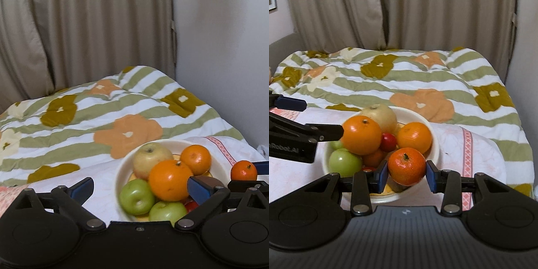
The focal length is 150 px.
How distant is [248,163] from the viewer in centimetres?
15.3

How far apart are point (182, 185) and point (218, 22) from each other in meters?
0.962

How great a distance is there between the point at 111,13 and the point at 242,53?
0.939 metres

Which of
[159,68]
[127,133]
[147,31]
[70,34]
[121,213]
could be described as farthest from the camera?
[159,68]

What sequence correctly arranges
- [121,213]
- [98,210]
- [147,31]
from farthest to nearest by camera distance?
[147,31] → [98,210] → [121,213]

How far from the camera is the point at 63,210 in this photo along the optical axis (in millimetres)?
72

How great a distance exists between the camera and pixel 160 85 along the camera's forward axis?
0.920m

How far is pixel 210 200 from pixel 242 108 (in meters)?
0.875

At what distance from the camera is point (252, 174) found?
0.143 meters

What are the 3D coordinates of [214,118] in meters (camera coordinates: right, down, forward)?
(0.346, -0.075, 0.606)

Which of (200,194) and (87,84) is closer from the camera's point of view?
(200,194)

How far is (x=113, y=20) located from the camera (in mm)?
942

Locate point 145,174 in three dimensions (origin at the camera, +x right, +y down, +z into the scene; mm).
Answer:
(17, 60, 230)

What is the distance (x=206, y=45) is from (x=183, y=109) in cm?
52.2

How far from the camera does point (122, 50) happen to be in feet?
3.704

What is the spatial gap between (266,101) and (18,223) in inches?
34.53

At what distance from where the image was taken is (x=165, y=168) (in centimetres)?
18.7

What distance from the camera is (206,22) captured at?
2.333ft

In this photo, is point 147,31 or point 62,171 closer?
point 62,171

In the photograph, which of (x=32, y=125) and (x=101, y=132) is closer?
(x=101, y=132)

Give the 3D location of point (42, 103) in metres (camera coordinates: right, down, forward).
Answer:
(-0.628, -0.221, 0.903)

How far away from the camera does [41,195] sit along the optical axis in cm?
8.8

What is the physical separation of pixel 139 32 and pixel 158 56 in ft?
0.925
